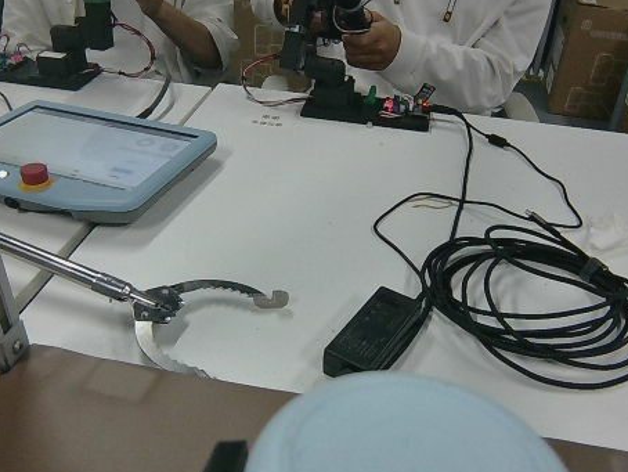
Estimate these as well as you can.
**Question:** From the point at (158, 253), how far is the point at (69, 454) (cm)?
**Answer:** 31.6 cm.

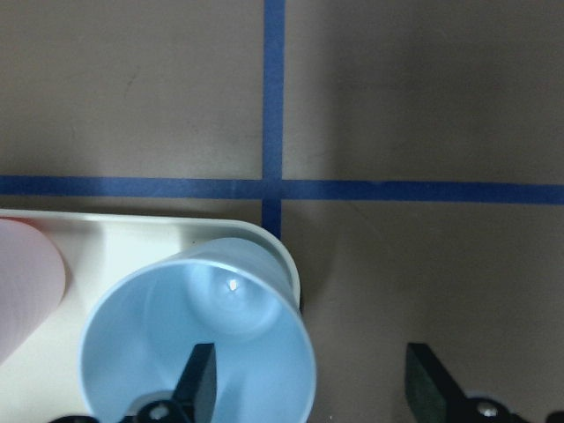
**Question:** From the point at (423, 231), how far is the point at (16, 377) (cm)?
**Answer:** 23.2 cm.

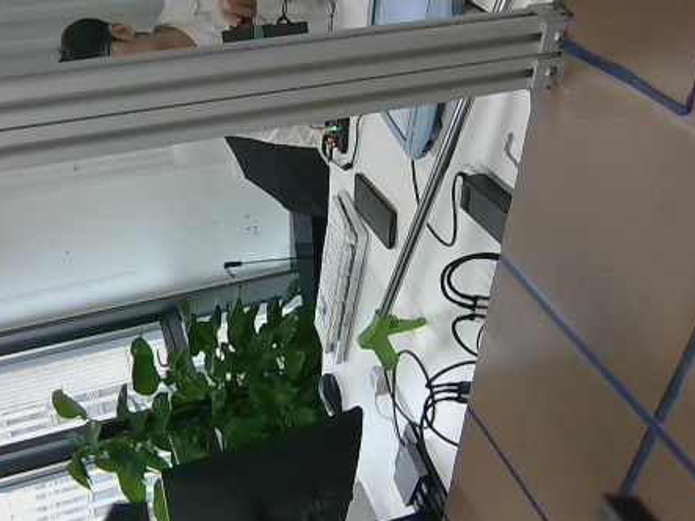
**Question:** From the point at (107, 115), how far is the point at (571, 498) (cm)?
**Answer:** 57.2 cm.

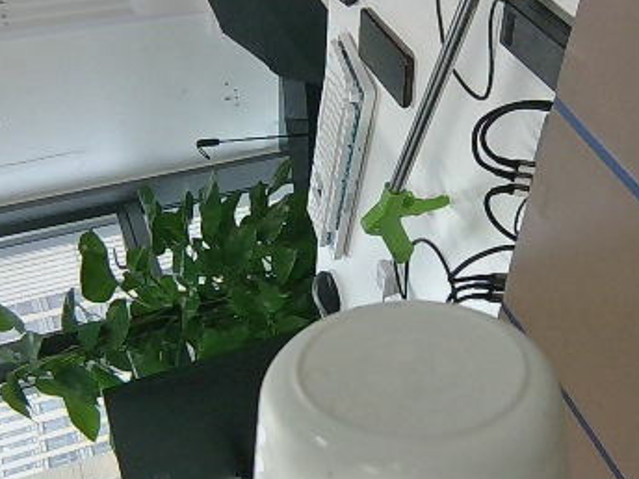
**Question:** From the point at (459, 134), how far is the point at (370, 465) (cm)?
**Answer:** 87.8 cm.

